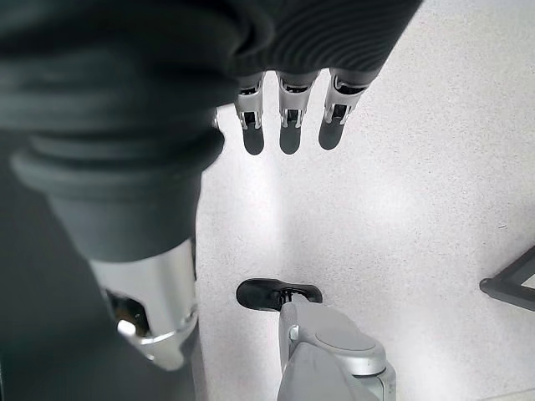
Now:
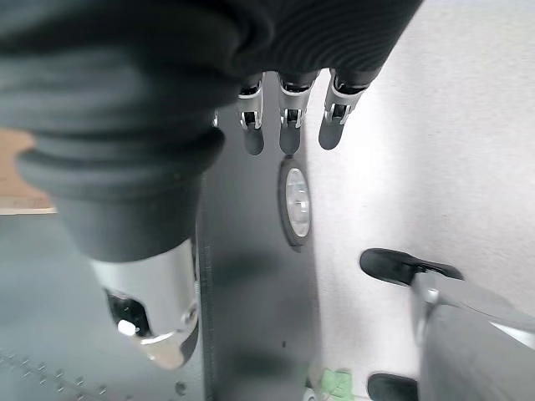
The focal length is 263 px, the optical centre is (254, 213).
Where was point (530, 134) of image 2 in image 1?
[353, 170]
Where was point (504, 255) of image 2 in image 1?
[349, 270]
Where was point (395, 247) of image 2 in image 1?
[267, 274]
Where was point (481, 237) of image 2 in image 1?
[331, 257]
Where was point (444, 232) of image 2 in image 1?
[303, 256]
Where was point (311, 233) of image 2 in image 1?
hidden
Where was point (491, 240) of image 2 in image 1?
[338, 258]
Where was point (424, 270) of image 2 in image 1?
[289, 294]
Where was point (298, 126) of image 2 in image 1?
on the gripper
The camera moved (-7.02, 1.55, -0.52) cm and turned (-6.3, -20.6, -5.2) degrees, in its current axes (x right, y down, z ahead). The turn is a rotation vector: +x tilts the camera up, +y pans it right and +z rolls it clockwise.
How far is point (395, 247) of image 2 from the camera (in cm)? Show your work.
In image 1: (267, 274)
Lens distortion: small
Corrected for the turn = (267, 274) rotated by (6.3, 20.6, 5.2) degrees = (362, 253)
Parallax in x = 362 - 395 = -33 px
Pixels from centre = 362 - 254 = 108 px
Depth = (focal length · move right - pixels from centre · move ahead) / parallax = (263 · (-7.02) - 108 · (-0.52)) / (-33) = (-1846.26 - (-56.16)) / (-33) = -1790.1 / (-33) = 54.2 cm
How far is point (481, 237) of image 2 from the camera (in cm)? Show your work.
In image 1: (331, 257)
Lens distortion: small
Corrected for the turn = (331, 257) rotated by (6.3, 20.6, 5.2) degrees = (445, 246)
Parallax in x = 445 - 481 = -36 px
Pixels from centre = 445 - 254 = 191 px
Depth = (focal length · move right - pixels from centre · move ahead) / parallax = (263 · (-7.02) - 191 · (-0.52)) / (-36) = (-1846.26 - (-99.32)) / (-36) = -1746.94 / (-36) = 48.5 cm
